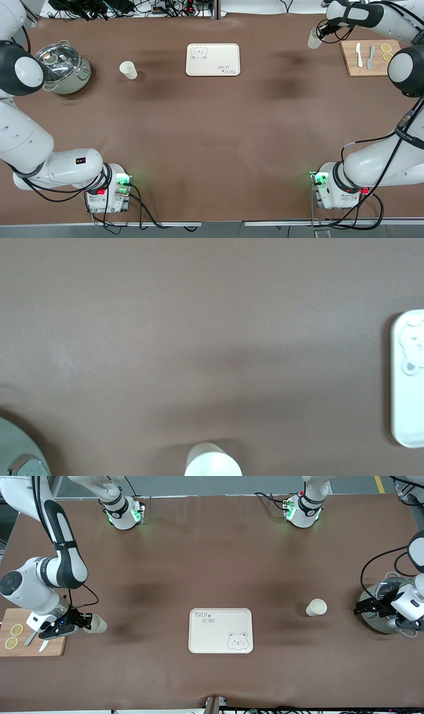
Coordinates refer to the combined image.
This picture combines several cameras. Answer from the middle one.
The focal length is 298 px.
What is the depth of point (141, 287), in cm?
43.8
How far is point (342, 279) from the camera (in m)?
0.459
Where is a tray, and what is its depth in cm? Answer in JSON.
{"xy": [410, 382], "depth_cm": 48.2}
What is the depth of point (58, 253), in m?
0.425
